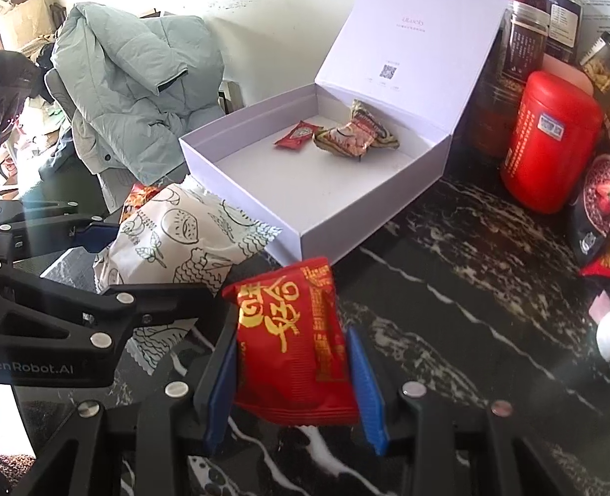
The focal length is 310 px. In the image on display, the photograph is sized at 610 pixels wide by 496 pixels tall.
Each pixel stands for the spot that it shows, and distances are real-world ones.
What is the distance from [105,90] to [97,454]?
2.662ft

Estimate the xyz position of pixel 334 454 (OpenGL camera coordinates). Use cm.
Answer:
(2.0, -13.4, -16.6)

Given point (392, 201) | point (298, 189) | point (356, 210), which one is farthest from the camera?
point (298, 189)

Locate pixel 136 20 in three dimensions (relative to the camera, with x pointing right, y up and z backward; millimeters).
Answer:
(-474, 658, -594)

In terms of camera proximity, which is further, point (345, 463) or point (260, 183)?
point (260, 183)

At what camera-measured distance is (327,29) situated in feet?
1.787

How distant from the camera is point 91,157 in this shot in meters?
0.652

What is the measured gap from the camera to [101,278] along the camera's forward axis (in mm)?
136

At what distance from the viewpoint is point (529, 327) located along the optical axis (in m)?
0.207

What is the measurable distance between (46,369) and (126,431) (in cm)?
3.8

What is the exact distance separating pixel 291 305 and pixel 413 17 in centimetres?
40.9

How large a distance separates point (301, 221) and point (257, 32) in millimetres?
670

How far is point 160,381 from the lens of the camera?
0.202m

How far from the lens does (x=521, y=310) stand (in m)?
0.219

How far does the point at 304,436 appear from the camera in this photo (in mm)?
176

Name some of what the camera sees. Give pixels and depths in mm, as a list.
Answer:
- red packet (296,345): 108 mm
- jacket (132,76): 621 mm

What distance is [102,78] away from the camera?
1.823 feet

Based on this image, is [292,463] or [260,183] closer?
[292,463]
